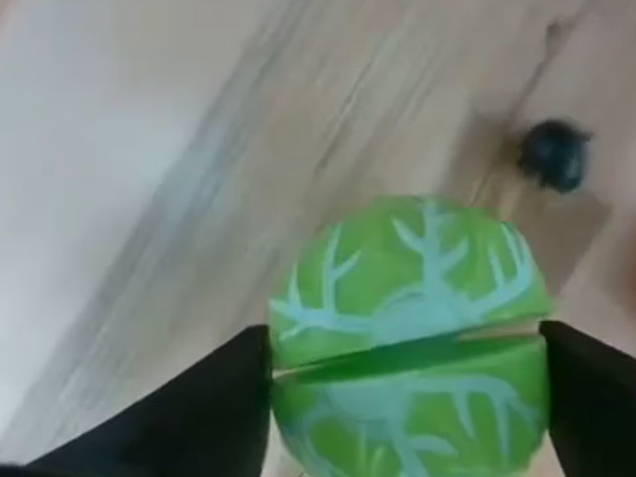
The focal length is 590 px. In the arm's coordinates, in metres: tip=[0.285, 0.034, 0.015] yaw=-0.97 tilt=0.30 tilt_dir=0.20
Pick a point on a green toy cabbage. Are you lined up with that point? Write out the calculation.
Green toy cabbage: at (410, 378)
Going straight down, the gripper lands at: (402, 350)
Gap right in the picture ≈ -0.004 m
Gap up in the picture ≈ 0.001 m
Picture right, in the arm's axes = (cos(yaw), sin(yaw)) = (cos(-0.97), sin(-0.97)) = (0.565, -0.825)
Picture up, in the arm's axes = (-sin(yaw), cos(yaw)) = (0.825, 0.565)
Move = gap right × picture right + gap up × picture up = -0.004 × (0.565, -0.825) + 0.001 × (0.825, 0.565) = (-0.001, 0.004) m
Target = tip + move = (0.285, 0.034) + (-0.001, 0.004) = (0.284, 0.038) m
Distance to move = √((-0.001)² + 0.004²) = 0.004 m
Lined up (within 0.02 m)? 0.004 < 0.02, so yes
